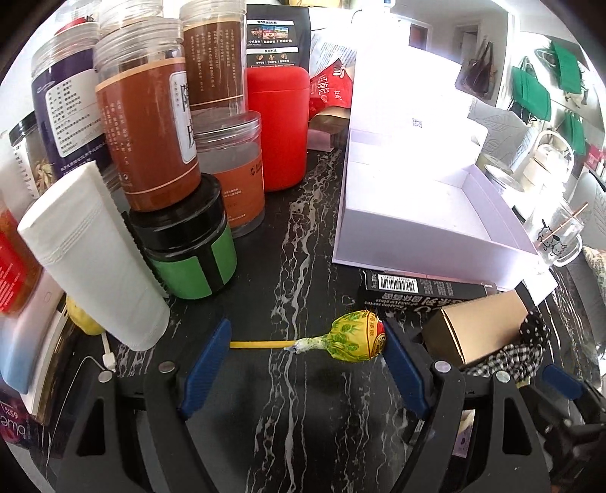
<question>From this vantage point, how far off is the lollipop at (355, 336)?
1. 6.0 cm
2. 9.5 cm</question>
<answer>2</answer>
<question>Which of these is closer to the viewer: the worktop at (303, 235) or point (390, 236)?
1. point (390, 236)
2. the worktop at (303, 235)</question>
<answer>1</answer>
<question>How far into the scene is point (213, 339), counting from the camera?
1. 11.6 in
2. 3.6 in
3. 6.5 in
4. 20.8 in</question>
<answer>2</answer>
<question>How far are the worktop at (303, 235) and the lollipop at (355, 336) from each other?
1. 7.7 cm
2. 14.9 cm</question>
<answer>2</answer>
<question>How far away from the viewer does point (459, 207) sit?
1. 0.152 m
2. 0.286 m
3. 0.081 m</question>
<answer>2</answer>
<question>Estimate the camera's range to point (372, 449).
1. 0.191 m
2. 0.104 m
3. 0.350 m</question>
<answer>2</answer>
